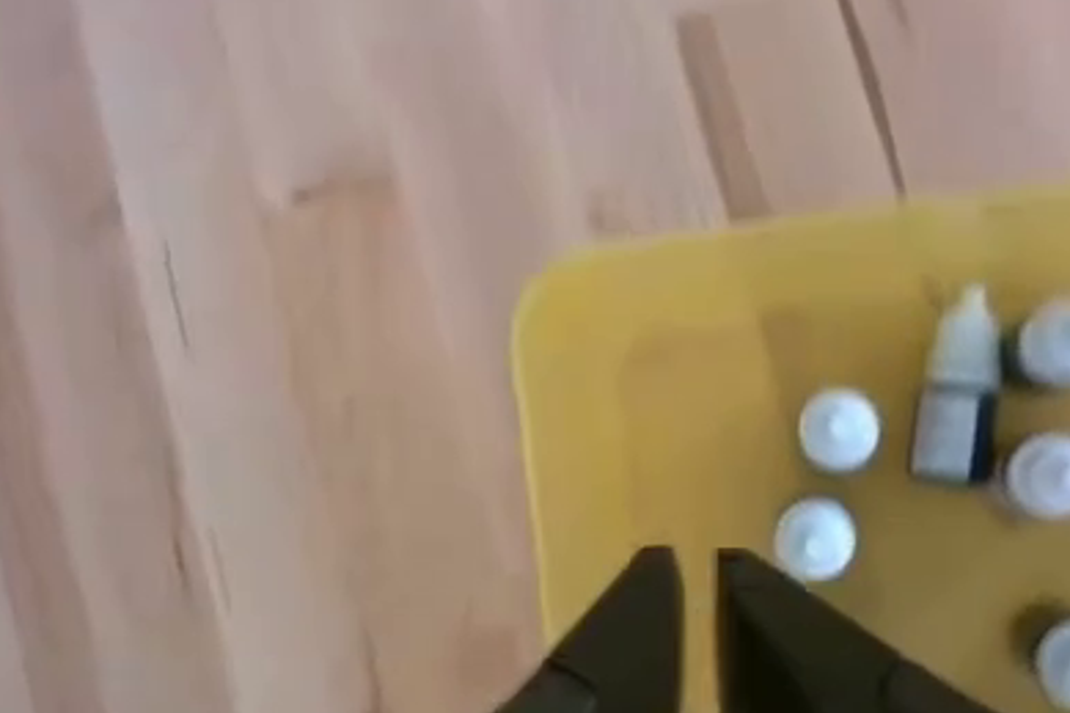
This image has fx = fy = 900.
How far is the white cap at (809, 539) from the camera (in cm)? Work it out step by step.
Real size ≈ 1.7 cm
Opposite edges: (777, 539), (854, 539)
Apparent size = 854 - 777 = 77 px
Depth = focal length · real size / apparent size = 900 · 1.7 / 77 = 19.9 cm
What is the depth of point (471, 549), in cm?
25.2
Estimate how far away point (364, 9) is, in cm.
26.2
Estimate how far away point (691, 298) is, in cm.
24.1
